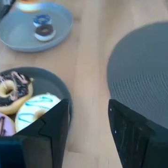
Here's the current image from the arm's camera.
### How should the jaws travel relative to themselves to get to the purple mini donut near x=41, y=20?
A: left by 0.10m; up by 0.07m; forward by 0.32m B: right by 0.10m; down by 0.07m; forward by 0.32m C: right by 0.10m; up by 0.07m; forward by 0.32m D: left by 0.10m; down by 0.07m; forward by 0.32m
A

